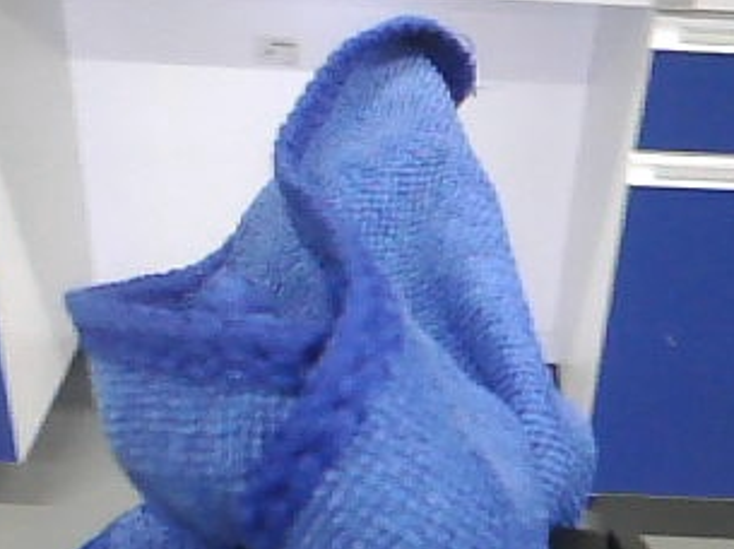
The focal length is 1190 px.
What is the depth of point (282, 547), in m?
0.092
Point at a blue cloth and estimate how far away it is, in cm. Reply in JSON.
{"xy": [367, 432], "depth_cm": 9.5}
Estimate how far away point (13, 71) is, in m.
1.350
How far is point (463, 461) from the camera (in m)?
0.098
